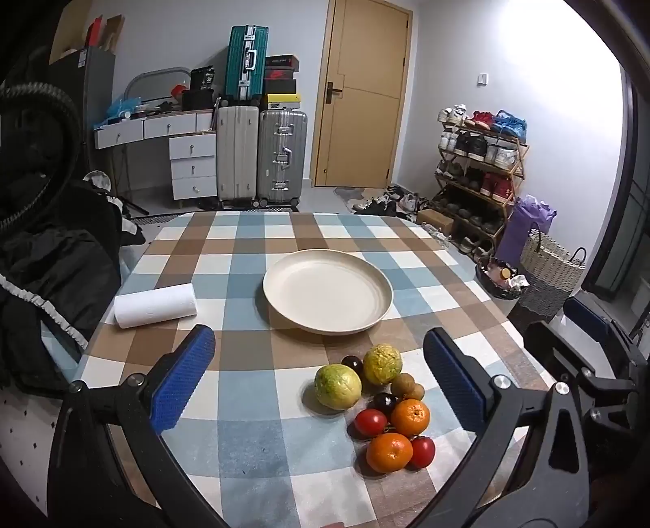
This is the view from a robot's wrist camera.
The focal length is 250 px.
depth gap the spot at pixel <393, 201> vs the spot at pixel <309, 403>: 223.0 centimeters
the spot at pixel <340, 270> camera range: 51.7 centimeters
depth separation the spot at pixel <281, 265> to the spot at pixel <388, 121>: 210.9 centimeters
point-to-point distance the spot at pixel <340, 270>–the spot at pixel <393, 201>: 219.7 centimeters
